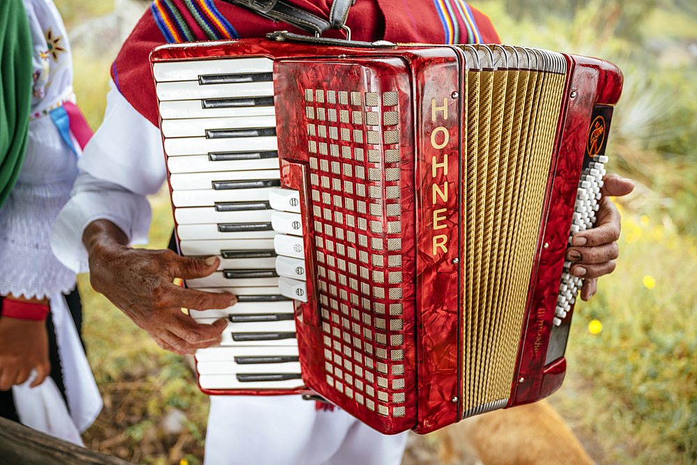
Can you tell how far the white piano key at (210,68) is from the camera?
About 64.0cm.
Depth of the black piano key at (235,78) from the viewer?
About 63.6cm.
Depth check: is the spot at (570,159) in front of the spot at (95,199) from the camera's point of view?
Yep.
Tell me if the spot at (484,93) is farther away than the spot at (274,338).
Nope.
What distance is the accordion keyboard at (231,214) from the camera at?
About 70.0cm.
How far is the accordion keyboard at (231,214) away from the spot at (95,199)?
About 27.3cm.
